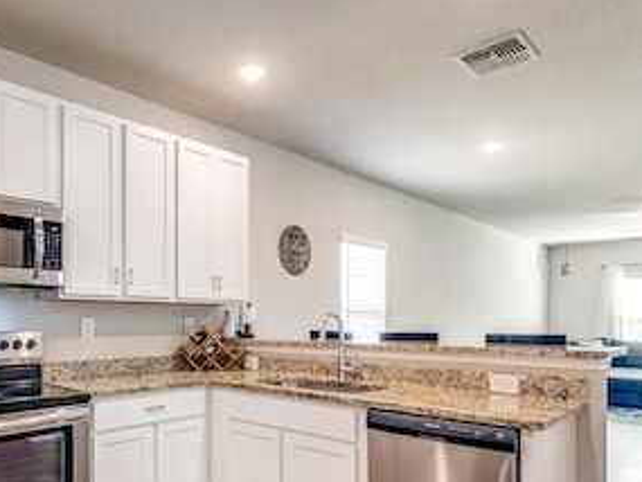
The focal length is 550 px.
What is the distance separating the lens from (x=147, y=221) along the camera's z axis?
121 inches

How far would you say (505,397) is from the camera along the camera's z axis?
2484 mm

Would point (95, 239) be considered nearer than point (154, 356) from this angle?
Yes

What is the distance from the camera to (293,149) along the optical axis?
4801 millimetres

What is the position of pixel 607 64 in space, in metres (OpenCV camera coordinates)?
(1.54, -0.93, 3.53)

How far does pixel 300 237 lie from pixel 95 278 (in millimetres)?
2291

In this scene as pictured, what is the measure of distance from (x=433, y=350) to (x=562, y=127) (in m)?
2.46

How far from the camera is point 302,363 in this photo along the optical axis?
331cm

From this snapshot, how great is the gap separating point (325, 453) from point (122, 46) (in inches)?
92.5

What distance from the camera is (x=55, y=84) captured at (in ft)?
10.2

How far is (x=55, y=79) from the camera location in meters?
3.11

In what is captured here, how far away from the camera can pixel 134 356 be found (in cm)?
324

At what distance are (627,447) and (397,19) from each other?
4654 mm

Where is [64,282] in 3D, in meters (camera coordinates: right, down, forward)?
(-1.31, 0.21, 2.60)

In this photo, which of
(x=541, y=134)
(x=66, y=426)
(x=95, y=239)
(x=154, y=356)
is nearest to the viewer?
(x=66, y=426)

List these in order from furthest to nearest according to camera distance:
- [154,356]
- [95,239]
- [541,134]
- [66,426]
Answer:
[541,134]
[154,356]
[95,239]
[66,426]

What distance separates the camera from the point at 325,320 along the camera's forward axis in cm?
501

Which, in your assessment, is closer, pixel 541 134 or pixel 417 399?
pixel 417 399

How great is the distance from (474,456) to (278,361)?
5.50 ft

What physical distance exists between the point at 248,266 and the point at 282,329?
74 cm

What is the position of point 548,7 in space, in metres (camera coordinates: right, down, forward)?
(1.00, -1.03, 2.91)

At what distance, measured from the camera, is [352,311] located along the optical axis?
5.50 metres

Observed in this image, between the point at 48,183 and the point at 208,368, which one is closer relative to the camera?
the point at 48,183
